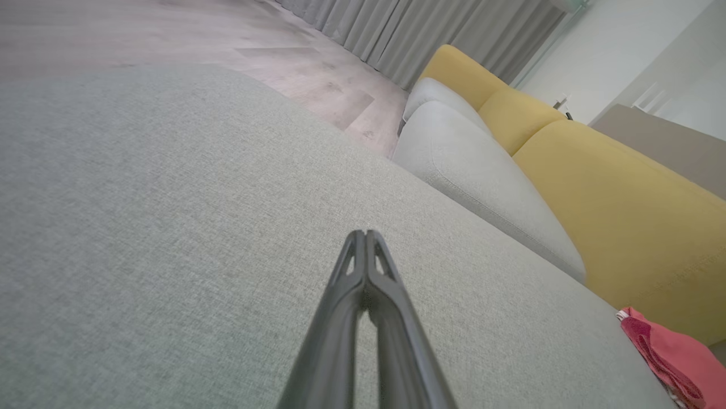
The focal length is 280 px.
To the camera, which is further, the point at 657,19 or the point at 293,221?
the point at 657,19

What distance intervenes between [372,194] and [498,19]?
11.729ft

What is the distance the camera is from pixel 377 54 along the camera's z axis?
10.563 ft

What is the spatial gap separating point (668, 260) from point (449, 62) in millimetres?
2434

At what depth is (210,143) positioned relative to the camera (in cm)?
22.9

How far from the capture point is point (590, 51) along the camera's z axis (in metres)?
1.964

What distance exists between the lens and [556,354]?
0.258 metres

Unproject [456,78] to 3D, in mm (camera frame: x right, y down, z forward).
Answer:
(859, -1272, 2532)

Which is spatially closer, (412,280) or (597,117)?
(412,280)

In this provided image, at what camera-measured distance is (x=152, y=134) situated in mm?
206

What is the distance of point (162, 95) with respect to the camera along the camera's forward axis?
251 mm

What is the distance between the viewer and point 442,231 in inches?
12.46

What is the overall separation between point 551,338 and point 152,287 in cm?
33.7

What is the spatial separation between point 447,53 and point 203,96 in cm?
279.5

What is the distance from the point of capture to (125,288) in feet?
0.422

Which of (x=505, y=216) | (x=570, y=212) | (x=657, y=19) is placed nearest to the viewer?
(x=505, y=216)

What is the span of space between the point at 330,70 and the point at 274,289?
7.534 feet

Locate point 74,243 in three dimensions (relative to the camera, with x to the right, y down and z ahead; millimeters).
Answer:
(-142, 13, 130)

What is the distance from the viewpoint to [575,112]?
177.0cm

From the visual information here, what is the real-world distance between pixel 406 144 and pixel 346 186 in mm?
805

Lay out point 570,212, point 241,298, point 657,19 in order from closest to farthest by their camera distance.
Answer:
point 241,298, point 570,212, point 657,19

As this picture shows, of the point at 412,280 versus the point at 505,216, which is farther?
the point at 505,216

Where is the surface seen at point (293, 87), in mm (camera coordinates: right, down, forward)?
(-368, -684, 1463)
